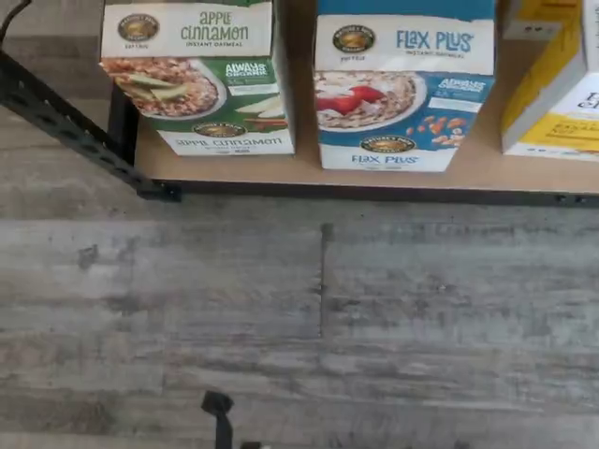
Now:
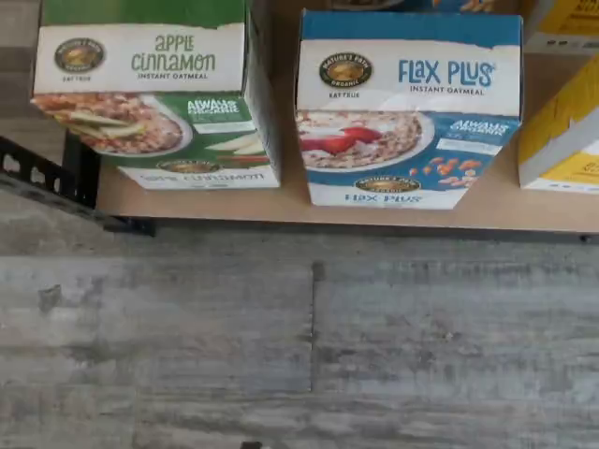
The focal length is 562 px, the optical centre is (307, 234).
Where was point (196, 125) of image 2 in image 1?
[230, 87]
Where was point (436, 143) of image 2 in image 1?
[428, 102]
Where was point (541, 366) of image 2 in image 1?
[524, 314]
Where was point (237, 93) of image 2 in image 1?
[266, 57]
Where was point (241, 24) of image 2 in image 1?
[269, 3]
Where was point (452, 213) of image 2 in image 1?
[444, 176]
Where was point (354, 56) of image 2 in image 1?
[360, 27]
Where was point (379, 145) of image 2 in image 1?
[381, 105]
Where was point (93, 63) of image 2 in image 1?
[149, 33]
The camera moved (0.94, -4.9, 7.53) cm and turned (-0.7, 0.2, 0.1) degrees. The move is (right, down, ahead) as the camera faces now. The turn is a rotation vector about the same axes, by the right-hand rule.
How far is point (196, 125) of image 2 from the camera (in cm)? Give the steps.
Match in image 1: (230, 87)
Lens distortion: small
Without the rotation = (230, 87) rotated by (0.7, -0.2, -0.1) degrees = (227, 80)
Parallax in y = 80 - 125 = -45 px
Pixels from centre = 80 - 234 = -154 px
Depth = (focal length * move down - pixels from centre * move ahead) / parallax = (562 * (-4.9) - (-154) * 7.53) / (-45) = (-2753.8 - (-1159.62)) / (-45) = -1594.18 / (-45) = 35.4 cm
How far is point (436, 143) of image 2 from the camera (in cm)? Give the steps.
Match in image 1: (428, 102)
Lens distortion: small
Without the rotation = (428, 102) rotated by (0.7, -0.2, -0.1) degrees = (426, 95)
Parallax in y = 95 - 143 = -48 px
Pixels from centre = 95 - 234 = -139 px
Depth = (focal length * move down - pixels from centre * move ahead) / parallax = (562 * (-4.9) - (-139) * 7.53) / (-48) = (-2753.8 - (-1046.67)) / (-48) = -1707.13 / (-48) = 35.6 cm
